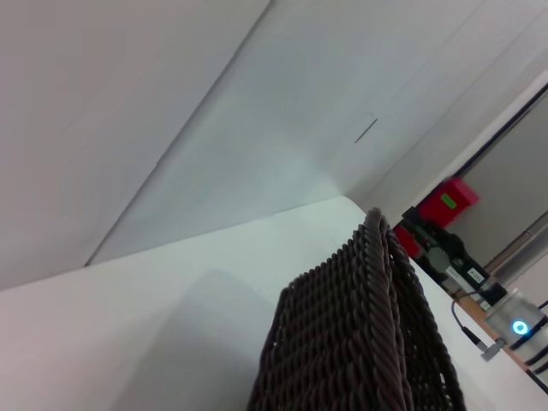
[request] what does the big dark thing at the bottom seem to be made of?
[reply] it looks like woven wicker or plastic strands.
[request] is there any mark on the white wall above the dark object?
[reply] yes, there's a short, dark slanted line on it.
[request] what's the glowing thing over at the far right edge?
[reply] a blue ring-shaped light
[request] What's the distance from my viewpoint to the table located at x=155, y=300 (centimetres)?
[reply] 45.1 cm
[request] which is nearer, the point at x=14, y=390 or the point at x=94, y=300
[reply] the point at x=14, y=390
